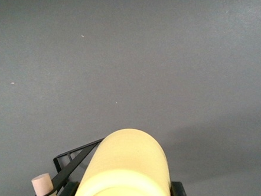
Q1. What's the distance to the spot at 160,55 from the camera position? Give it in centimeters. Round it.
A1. The camera is 34 cm from the spot at 160,55.

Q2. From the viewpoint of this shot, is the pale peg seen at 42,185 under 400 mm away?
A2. Yes.

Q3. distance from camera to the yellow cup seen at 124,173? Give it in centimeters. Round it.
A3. 12 cm or so.

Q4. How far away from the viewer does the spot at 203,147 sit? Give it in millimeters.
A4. It's roughly 342 mm from the lens.

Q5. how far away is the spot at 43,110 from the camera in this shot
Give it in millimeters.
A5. About 355 mm from the camera.

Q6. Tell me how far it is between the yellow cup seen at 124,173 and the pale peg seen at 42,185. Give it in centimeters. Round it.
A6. Looks like 9 cm.

